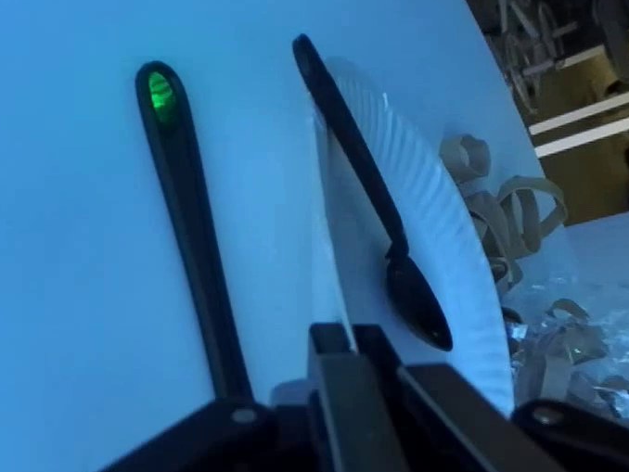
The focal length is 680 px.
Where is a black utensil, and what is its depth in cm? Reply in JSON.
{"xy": [410, 292], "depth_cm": 26.7}
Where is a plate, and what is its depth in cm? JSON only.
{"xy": [442, 241], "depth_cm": 26.8}
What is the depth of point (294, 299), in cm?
23.4
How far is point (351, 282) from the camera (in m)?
0.26
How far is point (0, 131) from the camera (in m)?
0.16
